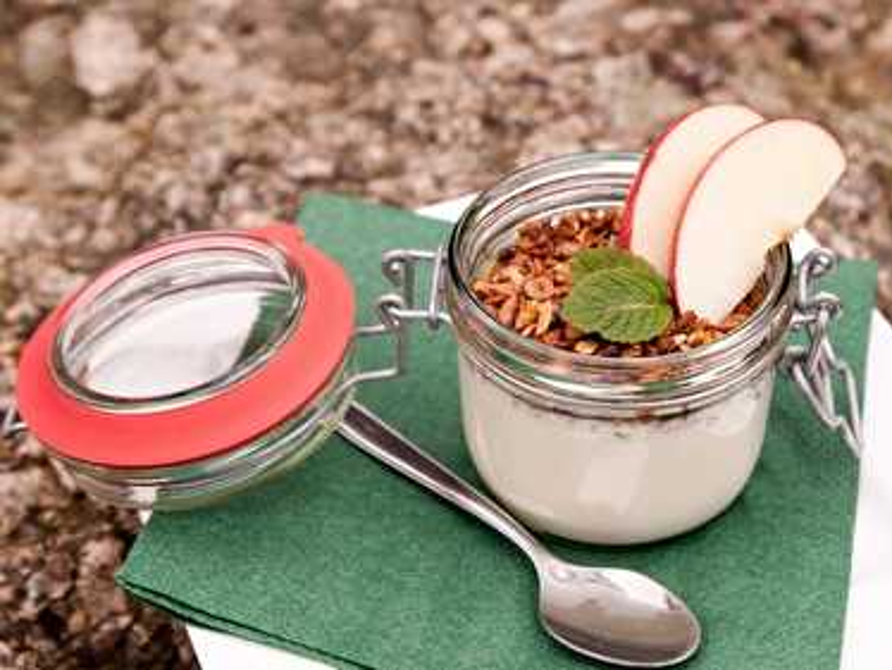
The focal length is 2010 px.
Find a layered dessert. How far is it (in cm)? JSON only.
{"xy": [647, 335], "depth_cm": 46.4}
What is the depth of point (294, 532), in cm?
50.7
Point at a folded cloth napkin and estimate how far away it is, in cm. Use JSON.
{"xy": [456, 568], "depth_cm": 49.7}
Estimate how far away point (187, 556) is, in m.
0.498
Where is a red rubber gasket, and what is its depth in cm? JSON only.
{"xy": [208, 413], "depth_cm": 47.4}
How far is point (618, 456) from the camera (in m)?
0.473
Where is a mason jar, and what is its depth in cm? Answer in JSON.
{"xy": [592, 401], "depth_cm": 46.0}
